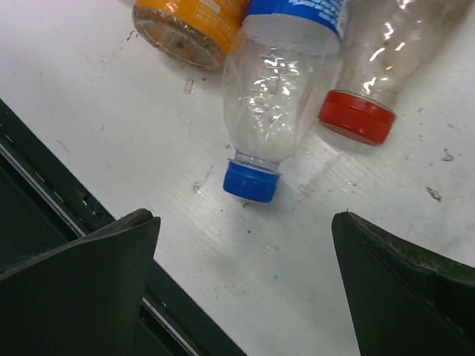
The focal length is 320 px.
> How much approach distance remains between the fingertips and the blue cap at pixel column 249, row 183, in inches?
1.1 in.
